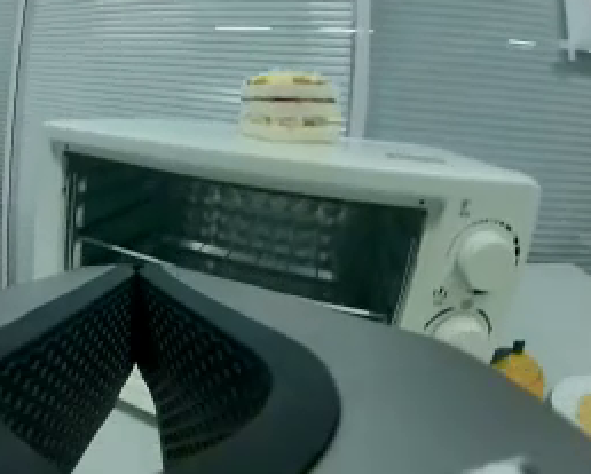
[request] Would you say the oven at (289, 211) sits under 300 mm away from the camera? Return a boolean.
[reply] false
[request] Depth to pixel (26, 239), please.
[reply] approx. 970 mm
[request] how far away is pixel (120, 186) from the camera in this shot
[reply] approx. 388 mm
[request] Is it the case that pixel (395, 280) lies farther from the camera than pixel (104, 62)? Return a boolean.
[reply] false
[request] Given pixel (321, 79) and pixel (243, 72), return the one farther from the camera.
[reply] pixel (243, 72)
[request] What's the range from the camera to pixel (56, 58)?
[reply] approx. 771 mm
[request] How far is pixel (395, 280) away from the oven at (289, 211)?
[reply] approx. 221 mm
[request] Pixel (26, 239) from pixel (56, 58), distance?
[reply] approx. 649 mm
